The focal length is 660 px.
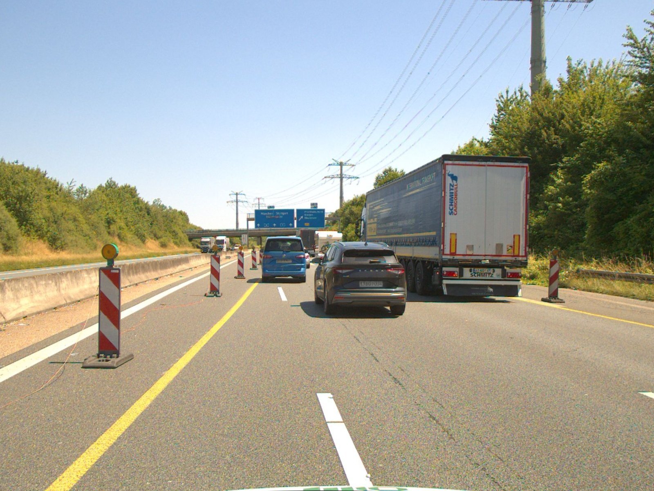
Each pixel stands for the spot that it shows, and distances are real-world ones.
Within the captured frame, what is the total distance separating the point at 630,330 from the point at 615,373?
4770 millimetres

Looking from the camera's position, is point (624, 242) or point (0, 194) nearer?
point (624, 242)

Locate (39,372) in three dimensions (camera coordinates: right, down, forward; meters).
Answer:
(-3.41, 1.43, 7.81)

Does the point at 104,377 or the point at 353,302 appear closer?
the point at 104,377

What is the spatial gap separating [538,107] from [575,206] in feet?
45.0

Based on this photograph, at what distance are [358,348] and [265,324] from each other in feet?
11.3

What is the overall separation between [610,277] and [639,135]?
13684mm

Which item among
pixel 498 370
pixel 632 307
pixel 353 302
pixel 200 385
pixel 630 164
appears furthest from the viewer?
pixel 630 164

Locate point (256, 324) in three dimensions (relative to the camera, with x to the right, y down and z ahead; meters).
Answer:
(-1.36, 1.45, 12.73)

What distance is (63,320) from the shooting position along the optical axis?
43.2ft

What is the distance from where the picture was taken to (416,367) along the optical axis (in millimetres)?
8460

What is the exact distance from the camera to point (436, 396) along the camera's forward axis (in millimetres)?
6859

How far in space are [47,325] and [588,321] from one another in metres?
10.8

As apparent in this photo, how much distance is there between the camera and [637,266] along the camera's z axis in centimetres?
2682

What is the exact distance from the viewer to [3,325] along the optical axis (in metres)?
12.3

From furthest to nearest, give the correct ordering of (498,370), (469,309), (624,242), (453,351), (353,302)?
(624,242) > (469,309) > (353,302) > (453,351) > (498,370)

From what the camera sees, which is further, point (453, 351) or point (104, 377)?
point (453, 351)

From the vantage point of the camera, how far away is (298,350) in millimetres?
9653

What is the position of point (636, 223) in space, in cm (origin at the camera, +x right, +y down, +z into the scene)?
(1275, -87, 2734)

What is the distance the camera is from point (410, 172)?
23.1m

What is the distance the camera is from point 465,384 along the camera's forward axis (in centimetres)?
734

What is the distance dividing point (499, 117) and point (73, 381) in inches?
2161

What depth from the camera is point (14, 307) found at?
13.4m
